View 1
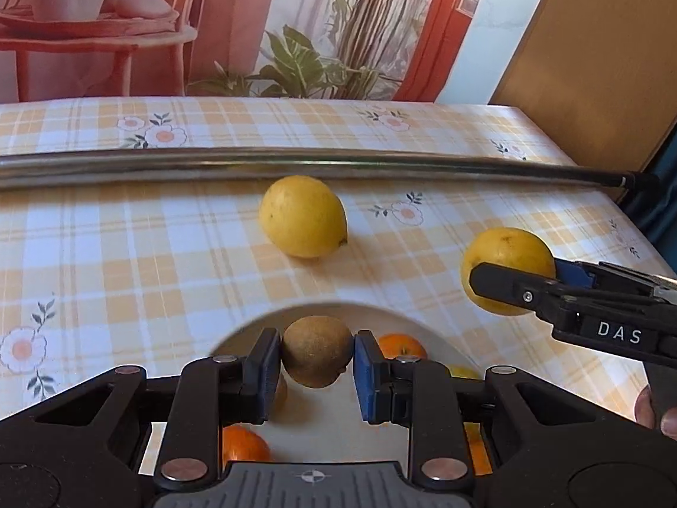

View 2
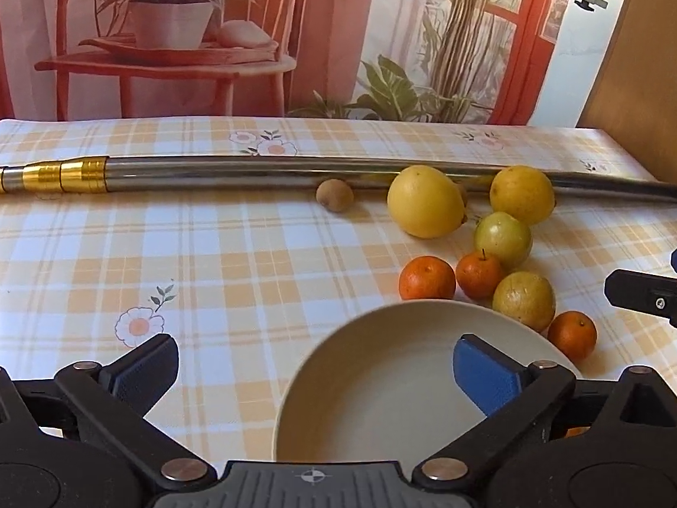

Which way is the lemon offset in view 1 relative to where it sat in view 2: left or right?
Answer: left
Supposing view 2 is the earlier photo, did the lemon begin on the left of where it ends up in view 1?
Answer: no
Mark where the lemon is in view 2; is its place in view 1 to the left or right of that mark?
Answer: left
